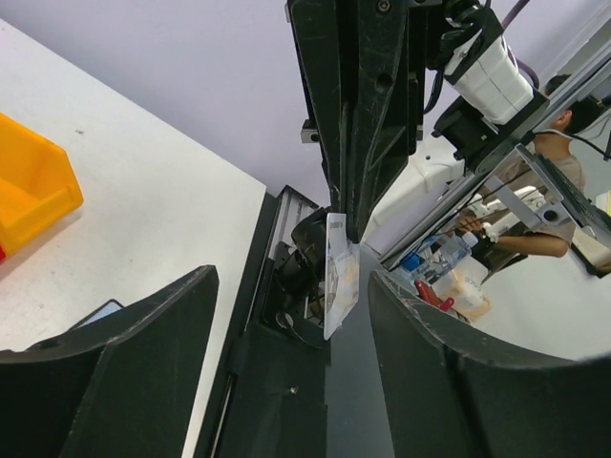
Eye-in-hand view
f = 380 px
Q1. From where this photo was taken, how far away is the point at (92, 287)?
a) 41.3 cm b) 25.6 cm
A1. a

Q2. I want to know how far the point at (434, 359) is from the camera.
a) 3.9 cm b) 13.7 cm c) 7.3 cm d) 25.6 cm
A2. c

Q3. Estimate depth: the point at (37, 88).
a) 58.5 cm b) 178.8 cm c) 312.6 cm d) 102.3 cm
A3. a

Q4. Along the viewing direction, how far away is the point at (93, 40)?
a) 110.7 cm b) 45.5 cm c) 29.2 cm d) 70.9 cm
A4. d

